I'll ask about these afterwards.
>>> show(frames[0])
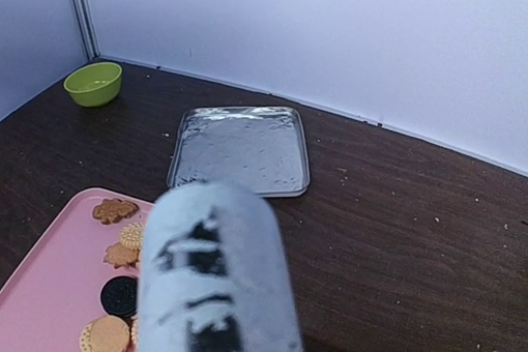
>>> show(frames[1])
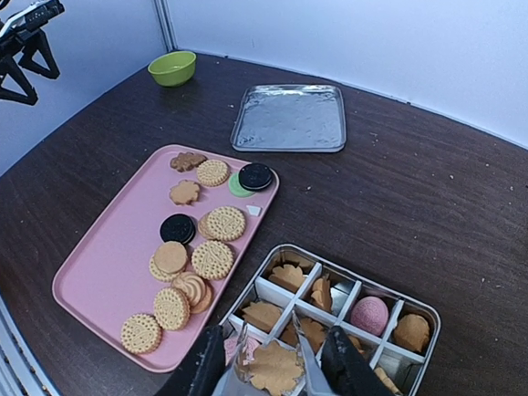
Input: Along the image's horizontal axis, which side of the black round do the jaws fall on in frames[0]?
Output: Right
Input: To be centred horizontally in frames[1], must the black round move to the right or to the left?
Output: Right
